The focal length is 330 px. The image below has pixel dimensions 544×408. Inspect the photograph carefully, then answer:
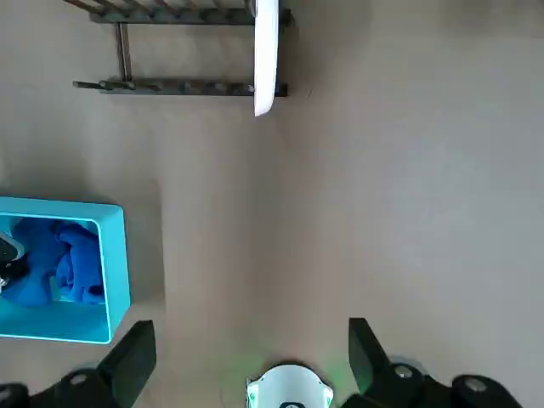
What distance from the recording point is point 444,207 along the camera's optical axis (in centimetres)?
59.4

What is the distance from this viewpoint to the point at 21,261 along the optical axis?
2.000 ft

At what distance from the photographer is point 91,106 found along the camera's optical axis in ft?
1.839

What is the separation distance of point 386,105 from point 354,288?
347 mm

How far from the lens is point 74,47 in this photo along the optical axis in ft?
1.746

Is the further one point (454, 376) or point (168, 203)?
point (454, 376)

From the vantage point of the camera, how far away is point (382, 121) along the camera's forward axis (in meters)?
0.552

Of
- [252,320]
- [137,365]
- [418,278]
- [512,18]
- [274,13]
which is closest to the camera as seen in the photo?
[137,365]

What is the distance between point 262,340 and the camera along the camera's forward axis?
27.36 inches

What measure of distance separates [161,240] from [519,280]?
2.287 ft

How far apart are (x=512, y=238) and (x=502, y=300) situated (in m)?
0.134

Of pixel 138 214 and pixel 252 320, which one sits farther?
pixel 252 320

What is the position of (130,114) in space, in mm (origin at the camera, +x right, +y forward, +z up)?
(-245, 562, 157)

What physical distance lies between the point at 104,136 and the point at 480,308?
0.789m

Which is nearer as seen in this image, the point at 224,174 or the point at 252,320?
the point at 224,174

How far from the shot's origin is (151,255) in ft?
2.113

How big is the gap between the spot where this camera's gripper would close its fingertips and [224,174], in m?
0.454

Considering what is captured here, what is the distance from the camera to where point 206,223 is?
61.8cm

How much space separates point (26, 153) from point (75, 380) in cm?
64.5

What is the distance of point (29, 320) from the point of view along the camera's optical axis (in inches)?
24.73

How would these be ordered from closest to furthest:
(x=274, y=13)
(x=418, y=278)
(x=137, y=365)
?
(x=137, y=365) → (x=274, y=13) → (x=418, y=278)

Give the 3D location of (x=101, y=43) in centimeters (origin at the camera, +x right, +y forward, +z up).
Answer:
(-27.8, 52.9, 26.2)

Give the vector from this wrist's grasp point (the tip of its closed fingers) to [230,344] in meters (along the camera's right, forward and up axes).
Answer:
(-0.082, 0.546, -0.243)

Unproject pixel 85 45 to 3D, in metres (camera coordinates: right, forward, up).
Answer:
(-0.305, 0.531, 0.260)

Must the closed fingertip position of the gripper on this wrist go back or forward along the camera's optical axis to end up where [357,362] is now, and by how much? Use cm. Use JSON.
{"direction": "back", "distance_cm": 3.4}

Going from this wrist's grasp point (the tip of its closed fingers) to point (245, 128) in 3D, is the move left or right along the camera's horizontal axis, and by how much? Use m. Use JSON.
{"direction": "left", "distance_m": 0.039}
